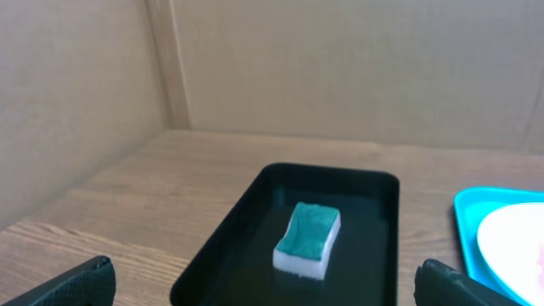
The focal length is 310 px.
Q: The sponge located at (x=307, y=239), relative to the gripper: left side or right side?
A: Right!
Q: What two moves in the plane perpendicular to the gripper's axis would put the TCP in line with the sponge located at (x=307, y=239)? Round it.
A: Go 4 centimeters to the right and 15 centimeters down.
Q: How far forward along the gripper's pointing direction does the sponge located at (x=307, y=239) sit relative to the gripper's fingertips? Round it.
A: Still 19 centimeters.
